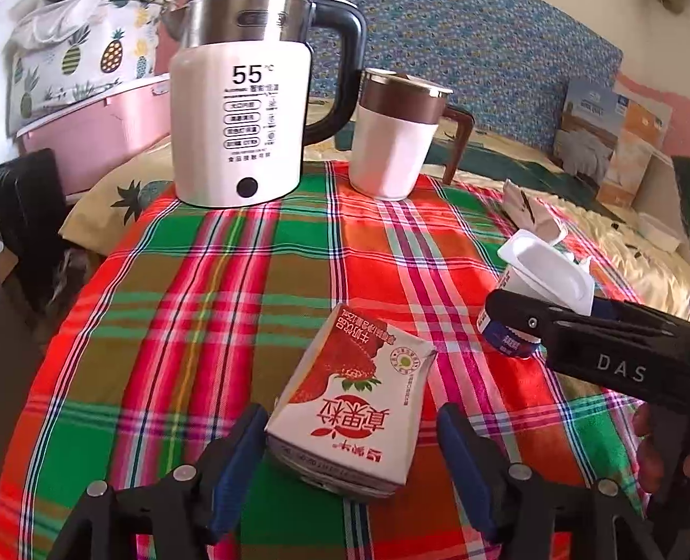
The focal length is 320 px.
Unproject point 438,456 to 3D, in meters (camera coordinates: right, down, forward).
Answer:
(0.043, 0.081, 0.129)

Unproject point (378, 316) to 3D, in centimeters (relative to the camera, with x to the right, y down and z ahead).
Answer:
(2.0, 2.2, 19.5)

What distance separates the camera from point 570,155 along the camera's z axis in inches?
45.95

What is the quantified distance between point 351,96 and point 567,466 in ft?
1.248

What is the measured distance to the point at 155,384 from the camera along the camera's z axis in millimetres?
137

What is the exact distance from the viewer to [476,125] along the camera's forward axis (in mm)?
1306

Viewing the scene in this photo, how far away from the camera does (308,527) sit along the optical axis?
99 mm

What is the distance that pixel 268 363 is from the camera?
0.158 metres

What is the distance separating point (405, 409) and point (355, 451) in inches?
1.05

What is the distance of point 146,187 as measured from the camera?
0.494 metres

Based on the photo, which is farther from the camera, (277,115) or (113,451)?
(277,115)

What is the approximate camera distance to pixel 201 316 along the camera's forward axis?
0.579 ft

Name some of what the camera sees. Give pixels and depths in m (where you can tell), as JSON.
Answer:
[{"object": "kettle", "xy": [243, 113], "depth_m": 0.241}, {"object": "strawberry milk carton", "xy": [352, 403], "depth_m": 0.109}, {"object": "yogurt cup", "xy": [542, 282]}]

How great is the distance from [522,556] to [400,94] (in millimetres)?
322

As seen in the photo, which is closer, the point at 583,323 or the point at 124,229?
the point at 583,323

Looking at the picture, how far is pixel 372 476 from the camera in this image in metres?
0.089

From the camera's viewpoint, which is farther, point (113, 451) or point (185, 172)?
point (185, 172)
